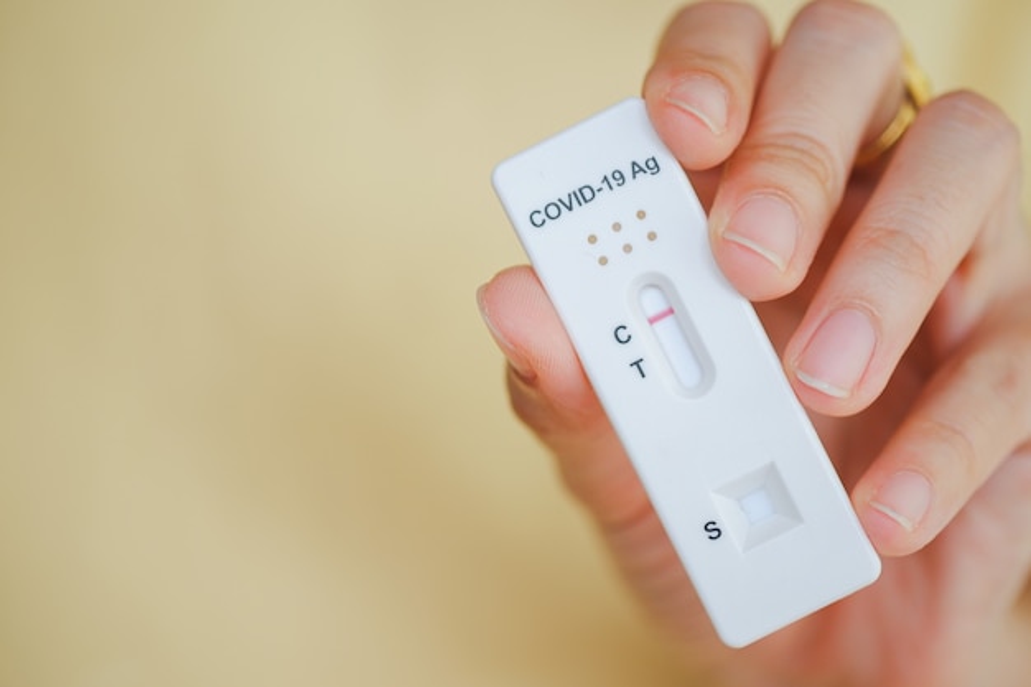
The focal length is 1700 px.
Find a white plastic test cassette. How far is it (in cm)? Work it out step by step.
Position in the image: (687, 376)
Endpoints: (564, 134), (806, 613)
Apparent size = sqrt((806 - 564)^2 + (613 - 134)^2) = 537 px
True size ≈ 7.0 cm
Distance = focal length * true size / apparent size = 1700 * 7.0 / 537 = 22.2 cm
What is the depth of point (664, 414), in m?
0.22
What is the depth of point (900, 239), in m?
0.24
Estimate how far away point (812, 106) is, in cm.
25.1
